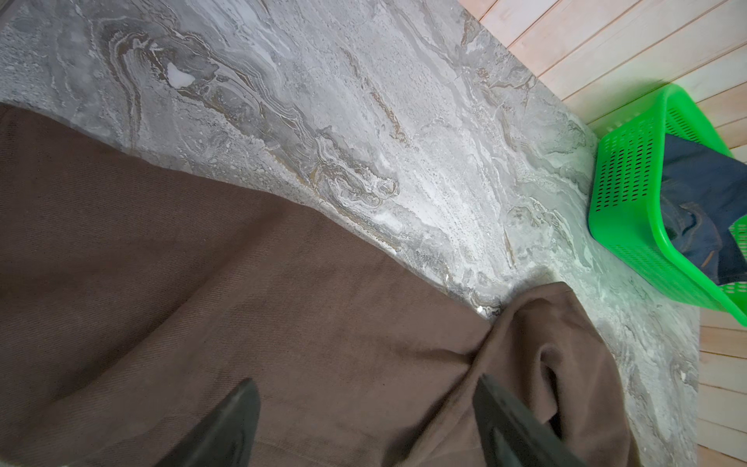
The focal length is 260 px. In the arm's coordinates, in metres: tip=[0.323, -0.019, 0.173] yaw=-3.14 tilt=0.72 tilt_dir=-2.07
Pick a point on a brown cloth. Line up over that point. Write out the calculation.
Brown cloth: at (177, 284)
Going straight down, the gripper lands at: (296, 328)
Offset right in the picture ≈ -0.091 m
Offset up in the picture ≈ 0.037 m
Picture right, in the arm's axes = (cos(yaw), sin(yaw)) = (cos(-3.14), sin(-3.14)) = (-1.000, -0.002)
Picture up, in the arm's axes = (-sin(yaw), cos(yaw)) = (0.002, -1.000)
Move = offset right * picture right + offset up * picture up = -0.091 * (-1.000, -0.002) + 0.037 * (0.002, -1.000) = (0.091, -0.037) m
New position = tip + move = (0.323, -0.019) + (0.091, -0.037) = (0.414, -0.056) m
Length of the move = sqrt(0.091^2 + (-0.037)^2) = 0.098 m
Lined up to begin with (within 0.02 m)? 0.098 >= 0.02, so no
